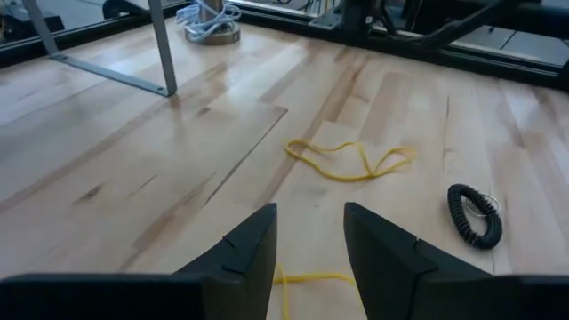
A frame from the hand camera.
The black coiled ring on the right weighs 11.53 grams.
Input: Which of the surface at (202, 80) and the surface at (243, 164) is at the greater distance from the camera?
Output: surface at (202, 80)
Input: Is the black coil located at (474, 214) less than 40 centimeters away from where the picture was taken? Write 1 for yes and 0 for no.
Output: 1
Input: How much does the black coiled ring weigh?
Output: The black coiled ring weighs 11.53 grams.
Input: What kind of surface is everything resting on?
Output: It's a light wooden surface made of joined strips, like a butcher-block tabletop.
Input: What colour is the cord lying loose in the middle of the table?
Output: Yellow.
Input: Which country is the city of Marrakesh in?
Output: Morocco.
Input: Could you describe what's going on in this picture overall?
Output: A pair of dark gripper fingers reaches over a wooden table where yellow cord and a black spiral ring are lying. Towards the back there is a metal frame leg and a bundle of pale cable around a metallic object. Dark bars run along the far edge of the table.
